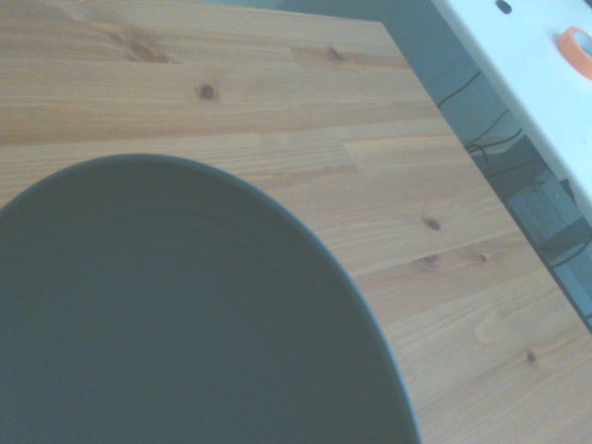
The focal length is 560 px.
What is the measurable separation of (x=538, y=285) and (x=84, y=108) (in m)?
0.46

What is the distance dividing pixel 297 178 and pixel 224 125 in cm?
7.7

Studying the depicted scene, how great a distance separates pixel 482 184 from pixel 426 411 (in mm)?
315

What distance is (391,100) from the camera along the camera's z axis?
649mm

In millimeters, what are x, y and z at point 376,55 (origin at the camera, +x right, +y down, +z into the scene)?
(98, -204, 693)

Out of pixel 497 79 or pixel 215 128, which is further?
pixel 497 79

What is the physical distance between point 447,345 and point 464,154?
0.28 meters

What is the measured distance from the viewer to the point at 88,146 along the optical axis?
400 millimetres

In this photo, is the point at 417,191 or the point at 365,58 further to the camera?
the point at 365,58

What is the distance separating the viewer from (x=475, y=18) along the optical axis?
883 millimetres

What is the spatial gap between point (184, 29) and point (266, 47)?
0.296 ft

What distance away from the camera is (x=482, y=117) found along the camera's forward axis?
1.12 m

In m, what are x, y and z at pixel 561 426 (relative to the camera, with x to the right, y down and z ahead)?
(0.223, 0.173, 0.475)

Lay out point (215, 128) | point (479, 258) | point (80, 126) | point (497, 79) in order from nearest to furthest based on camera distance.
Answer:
point (80, 126) → point (215, 128) → point (479, 258) → point (497, 79)

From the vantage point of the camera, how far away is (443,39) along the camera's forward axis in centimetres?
111.2

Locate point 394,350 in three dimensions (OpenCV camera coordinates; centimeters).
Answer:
(7.6, 9.9, 43.3)

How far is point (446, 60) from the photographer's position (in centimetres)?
112.8

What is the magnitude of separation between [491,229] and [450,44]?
62.7 cm

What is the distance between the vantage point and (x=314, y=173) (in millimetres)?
505

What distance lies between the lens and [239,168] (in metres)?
0.46

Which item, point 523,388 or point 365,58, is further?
point 365,58

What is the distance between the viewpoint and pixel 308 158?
0.51 meters

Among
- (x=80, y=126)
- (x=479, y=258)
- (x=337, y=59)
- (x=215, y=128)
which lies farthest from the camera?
(x=337, y=59)
